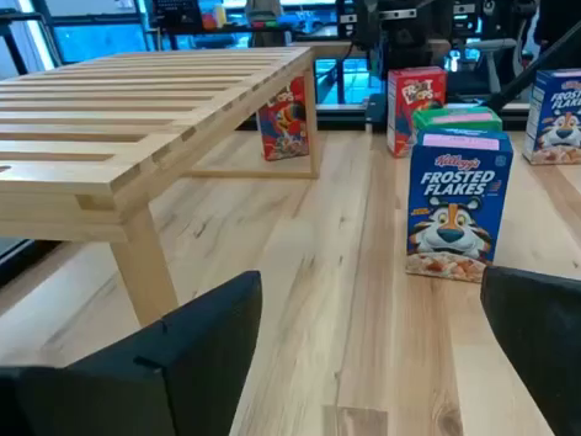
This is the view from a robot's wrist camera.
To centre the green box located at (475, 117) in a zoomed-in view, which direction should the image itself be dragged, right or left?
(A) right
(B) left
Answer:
(B) left
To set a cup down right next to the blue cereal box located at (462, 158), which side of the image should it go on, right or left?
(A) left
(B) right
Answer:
(B) right
